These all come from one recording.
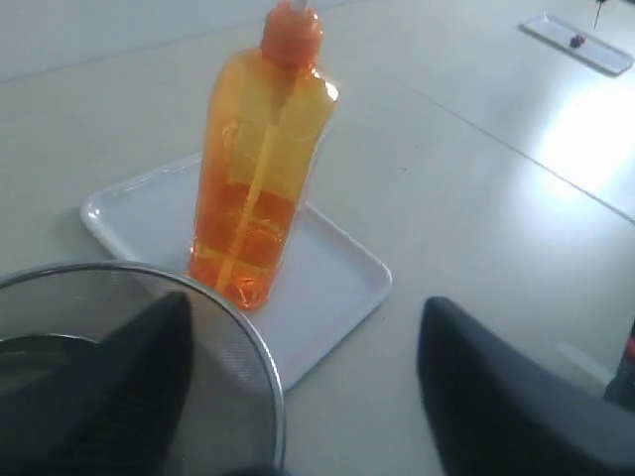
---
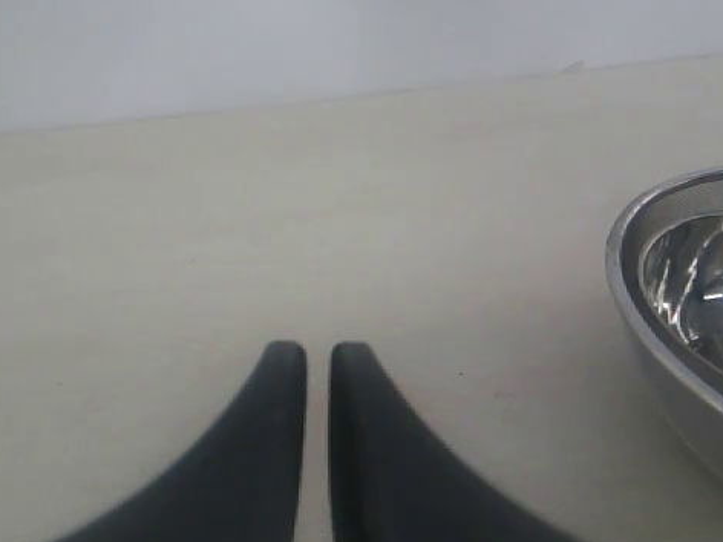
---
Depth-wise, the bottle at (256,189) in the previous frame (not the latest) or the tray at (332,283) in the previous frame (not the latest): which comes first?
the bottle
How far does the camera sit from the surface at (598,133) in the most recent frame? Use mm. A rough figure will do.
around 618 mm
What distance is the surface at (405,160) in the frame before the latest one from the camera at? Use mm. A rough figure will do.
around 665 mm
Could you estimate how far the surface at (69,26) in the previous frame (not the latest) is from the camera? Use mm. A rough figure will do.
around 610 mm
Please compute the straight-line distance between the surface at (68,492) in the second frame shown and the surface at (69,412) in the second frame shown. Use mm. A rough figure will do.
around 52 mm
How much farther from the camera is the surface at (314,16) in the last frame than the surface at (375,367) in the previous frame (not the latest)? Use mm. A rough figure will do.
250 mm
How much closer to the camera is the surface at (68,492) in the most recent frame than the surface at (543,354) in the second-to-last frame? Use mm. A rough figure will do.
112 mm
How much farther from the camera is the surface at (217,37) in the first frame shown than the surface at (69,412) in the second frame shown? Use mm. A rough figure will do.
440 mm
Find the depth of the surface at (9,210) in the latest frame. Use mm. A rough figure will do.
around 566 mm
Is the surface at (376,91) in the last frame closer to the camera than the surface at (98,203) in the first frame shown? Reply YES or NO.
NO
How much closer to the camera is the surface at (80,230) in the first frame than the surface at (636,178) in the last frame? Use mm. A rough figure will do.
89 mm
